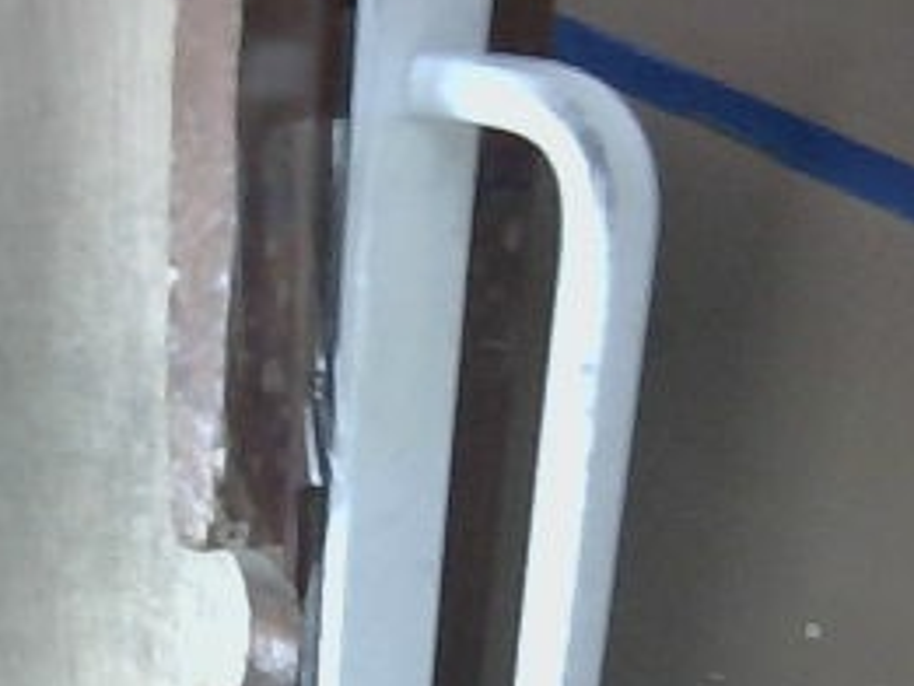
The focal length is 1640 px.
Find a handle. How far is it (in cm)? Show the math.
Location: (425, 89)
Edge pixels: (326, 537), (613, 557)
Size in pixels = sqrt((613 - 326)^2 + (557 - 537)^2) = 288 px
Physical size: about 3.8 cm
Depth = focal length * physical size / size in pixels = 1640 * 3.8 / 288 = 21.6 cm
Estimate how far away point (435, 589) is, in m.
0.240
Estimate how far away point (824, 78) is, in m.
0.324
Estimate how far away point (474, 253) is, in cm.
22.4
